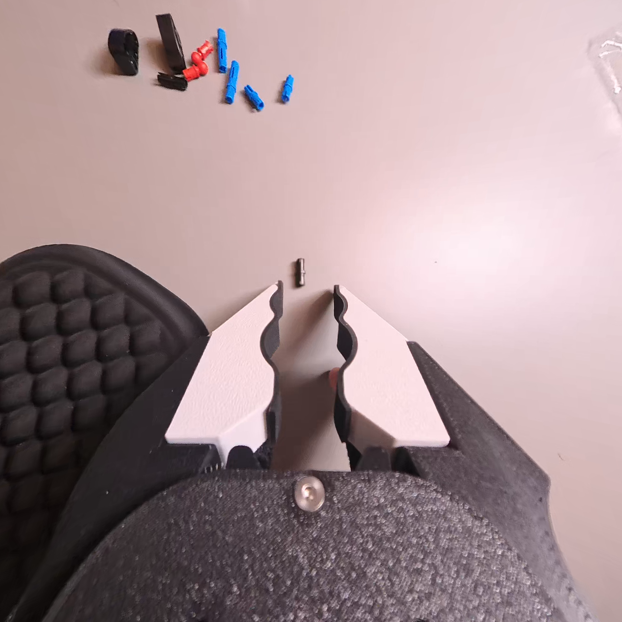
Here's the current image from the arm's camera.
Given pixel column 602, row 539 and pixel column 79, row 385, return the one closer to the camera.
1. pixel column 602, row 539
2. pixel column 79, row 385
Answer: 2.
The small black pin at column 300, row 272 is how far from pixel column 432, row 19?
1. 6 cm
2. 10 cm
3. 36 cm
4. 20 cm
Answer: 4.
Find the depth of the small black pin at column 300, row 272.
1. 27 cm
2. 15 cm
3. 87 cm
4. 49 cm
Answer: 2.
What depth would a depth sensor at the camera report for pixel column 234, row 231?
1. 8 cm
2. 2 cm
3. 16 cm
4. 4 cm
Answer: 3.
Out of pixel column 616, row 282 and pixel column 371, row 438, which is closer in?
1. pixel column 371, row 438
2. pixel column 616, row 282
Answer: 1.
